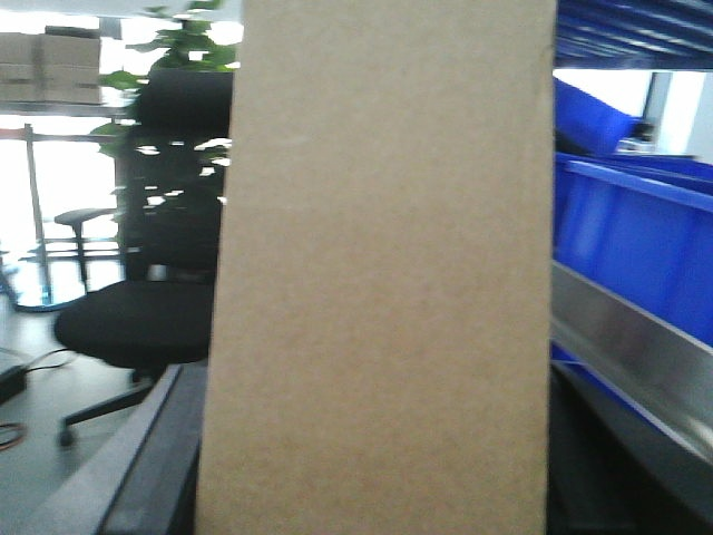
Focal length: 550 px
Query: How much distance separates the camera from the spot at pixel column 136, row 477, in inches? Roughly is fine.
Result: 3 inches
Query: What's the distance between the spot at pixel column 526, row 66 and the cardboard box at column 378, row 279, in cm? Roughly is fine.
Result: 4 centimetres
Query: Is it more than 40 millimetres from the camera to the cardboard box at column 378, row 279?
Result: Yes
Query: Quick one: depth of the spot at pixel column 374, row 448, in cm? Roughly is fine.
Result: 8 centimetres
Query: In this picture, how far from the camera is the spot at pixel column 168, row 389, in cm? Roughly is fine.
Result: 10 centimetres
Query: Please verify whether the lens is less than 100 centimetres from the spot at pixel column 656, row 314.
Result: Yes
